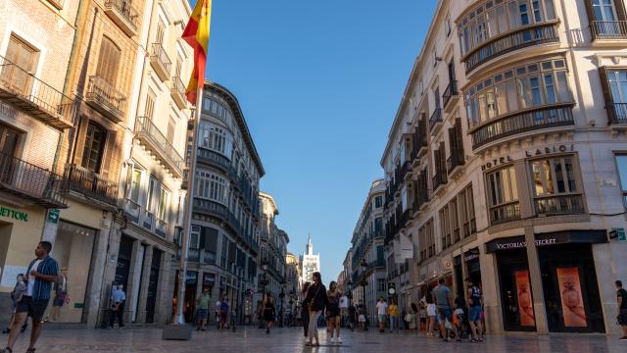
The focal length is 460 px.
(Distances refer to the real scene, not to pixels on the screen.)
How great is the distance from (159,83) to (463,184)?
16702 millimetres

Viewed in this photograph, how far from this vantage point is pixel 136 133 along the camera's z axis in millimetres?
20781

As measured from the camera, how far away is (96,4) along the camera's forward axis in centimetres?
1847

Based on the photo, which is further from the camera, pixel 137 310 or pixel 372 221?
pixel 372 221

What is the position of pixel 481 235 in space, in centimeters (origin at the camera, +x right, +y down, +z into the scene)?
(763, 269, 2069)

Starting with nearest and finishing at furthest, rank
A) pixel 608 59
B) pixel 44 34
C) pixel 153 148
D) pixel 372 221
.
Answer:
pixel 44 34
pixel 608 59
pixel 153 148
pixel 372 221

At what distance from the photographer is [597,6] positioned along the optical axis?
19828mm

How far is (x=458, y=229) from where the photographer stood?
24516mm

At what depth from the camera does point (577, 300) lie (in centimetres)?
1728

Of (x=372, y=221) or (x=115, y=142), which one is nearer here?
(x=115, y=142)

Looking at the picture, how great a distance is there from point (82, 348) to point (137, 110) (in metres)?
14.9

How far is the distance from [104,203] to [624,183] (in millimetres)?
20594

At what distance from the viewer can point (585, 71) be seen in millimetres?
18984

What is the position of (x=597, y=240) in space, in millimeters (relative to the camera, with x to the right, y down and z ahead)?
(10709, 2423, 17203)

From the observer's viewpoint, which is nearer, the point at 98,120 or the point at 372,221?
the point at 98,120

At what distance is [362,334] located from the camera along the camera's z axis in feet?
67.9

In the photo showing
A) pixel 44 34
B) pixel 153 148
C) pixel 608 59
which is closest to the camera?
pixel 44 34

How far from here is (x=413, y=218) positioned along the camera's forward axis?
114ft

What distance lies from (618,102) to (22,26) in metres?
22.6

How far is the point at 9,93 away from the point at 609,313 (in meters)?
21.6

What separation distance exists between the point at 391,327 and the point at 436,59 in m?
16.5

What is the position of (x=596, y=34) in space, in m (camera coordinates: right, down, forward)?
(11.86, -5.94, 19.12)

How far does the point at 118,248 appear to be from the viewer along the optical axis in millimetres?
19469
